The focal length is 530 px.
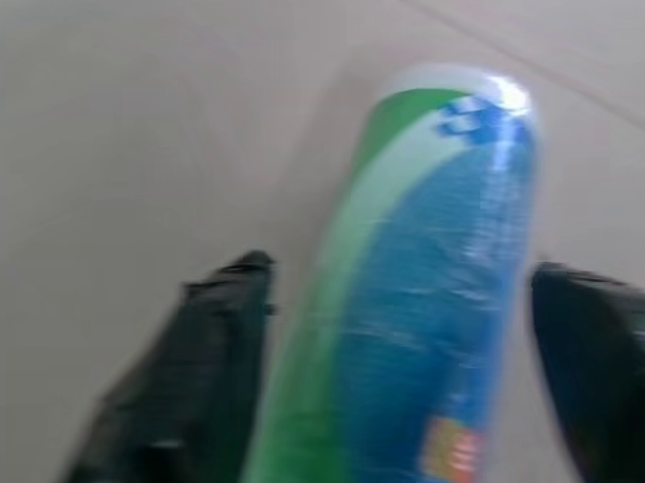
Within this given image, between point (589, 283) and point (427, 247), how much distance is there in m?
0.039

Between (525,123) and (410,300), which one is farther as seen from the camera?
(525,123)

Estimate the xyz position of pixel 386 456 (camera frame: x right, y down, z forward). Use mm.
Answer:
(12, 39, 96)

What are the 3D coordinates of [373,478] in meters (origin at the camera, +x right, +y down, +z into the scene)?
(0.009, 0.042, 0.095)

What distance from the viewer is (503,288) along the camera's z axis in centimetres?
11.8

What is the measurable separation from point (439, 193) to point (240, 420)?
0.227 feet

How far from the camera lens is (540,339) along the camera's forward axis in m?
0.092

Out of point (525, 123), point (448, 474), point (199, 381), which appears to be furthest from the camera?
point (525, 123)

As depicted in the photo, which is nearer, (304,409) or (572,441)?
(572,441)

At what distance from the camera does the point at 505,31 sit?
8.26 inches

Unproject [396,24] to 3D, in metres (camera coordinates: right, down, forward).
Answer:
(0.029, -0.084, 0.204)

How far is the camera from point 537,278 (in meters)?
0.095

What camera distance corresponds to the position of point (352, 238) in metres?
0.121

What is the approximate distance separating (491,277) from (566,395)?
0.037 m

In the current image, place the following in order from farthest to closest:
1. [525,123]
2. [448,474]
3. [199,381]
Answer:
[525,123], [448,474], [199,381]

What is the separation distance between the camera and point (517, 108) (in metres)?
0.139

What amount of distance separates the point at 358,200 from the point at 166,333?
0.066 meters

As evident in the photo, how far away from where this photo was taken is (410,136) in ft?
0.429

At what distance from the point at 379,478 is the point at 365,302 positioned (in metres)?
0.033

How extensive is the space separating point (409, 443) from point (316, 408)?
19 millimetres

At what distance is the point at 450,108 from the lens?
13.3 cm

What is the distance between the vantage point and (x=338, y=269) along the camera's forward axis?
118 mm

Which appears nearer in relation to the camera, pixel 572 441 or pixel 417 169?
pixel 572 441
